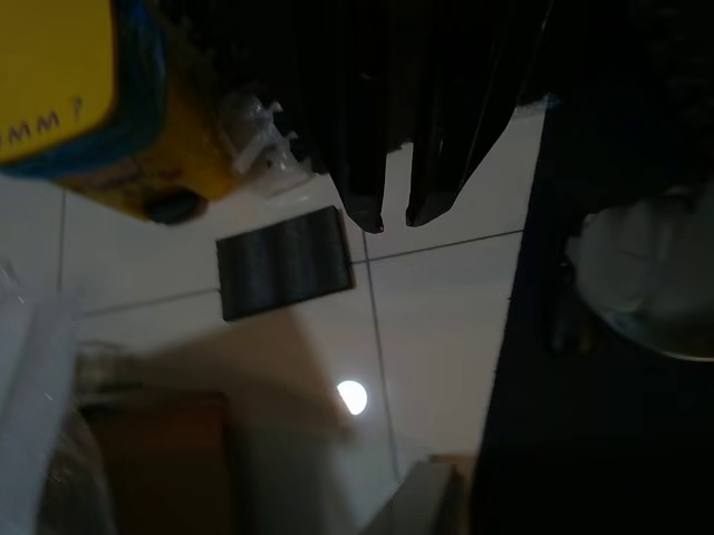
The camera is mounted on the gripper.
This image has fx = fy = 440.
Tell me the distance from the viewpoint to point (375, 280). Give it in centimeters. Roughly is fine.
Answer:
67 centimeters
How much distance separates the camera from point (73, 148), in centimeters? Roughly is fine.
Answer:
43 centimeters
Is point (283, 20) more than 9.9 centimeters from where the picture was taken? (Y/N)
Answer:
N
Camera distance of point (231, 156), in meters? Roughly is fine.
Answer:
0.68 meters
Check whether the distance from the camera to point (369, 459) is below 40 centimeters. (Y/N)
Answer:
N
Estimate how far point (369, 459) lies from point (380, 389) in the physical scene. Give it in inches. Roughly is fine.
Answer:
4 inches
